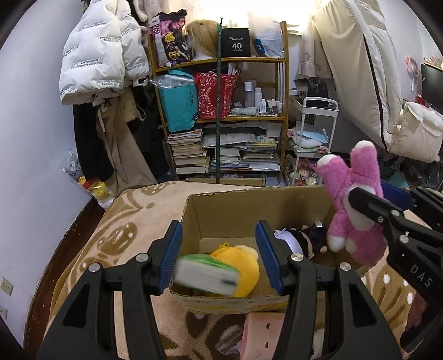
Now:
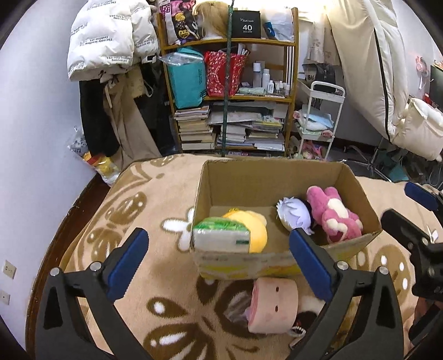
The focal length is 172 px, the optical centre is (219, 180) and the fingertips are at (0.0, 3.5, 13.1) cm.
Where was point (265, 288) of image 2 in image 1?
[255, 325]
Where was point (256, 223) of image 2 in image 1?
[246, 260]
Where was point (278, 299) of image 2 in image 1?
[268, 336]
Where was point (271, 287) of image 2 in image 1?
[261, 324]
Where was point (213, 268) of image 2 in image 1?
[199, 307]
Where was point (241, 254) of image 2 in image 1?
[224, 299]
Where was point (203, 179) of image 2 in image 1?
[186, 215]
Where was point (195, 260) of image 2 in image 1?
[179, 301]
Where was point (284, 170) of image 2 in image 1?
[274, 200]
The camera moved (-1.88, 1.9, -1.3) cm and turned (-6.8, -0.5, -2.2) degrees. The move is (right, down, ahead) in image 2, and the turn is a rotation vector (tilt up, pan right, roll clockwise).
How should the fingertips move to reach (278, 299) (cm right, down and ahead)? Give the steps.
In image 1: (268, 336)
Lens distortion: large, but it mostly cancels out here
Without the rotation = (268, 336) rotated by (6.8, 0.5, 2.2) degrees = (260, 304)
Parallax in x = 260 - 278 = -18 px
Pixels from centre = 260 - 219 = 41 px
Depth = (focal length * move right - pixels from centre * move ahead) / parallax = (172 * (-1.88) - 41 * (-1.3)) / (-18) = (-323.36 - (-53.3)) / (-18) = -270.06 / (-18) = 15.0 cm
Right of the camera: about 6.7 cm
Down from the camera: about 13.4 cm
From the fingertips = (right, down, depth) - fingertips = (6.7, 13.4, 15.0) - (0.0, 3.5, 13.1) = (6.7, 9.9, 1.9) cm
Between the fingers? no
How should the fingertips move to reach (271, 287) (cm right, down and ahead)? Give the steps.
In image 1: (261, 324)
Lens distortion: large, but it mostly cancels out here
Without the rotation = (261, 324) rotated by (6.8, 0.5, 2.2) degrees = (254, 294)
Parallax in x = 254 - 271 = -17 px
Pixels from centre = 254 - 219 = 35 px
Depth = (focal length * move right - pixels from centre * move ahead) / parallax = (172 * (-1.88) - 35 * (-1.3)) / (-17) = (-323.36 - (-45.5)) / (-17) = -277.86 / (-17) = 16.3 cm
Right of the camera: about 6.1 cm
Down from the camera: about 12.4 cm
From the fingertips = (right, down, depth) - fingertips = (6.1, 12.4, 16.3) - (0.0, 3.5, 13.1) = (6.1, 8.9, 3.2) cm
Between the fingers? no
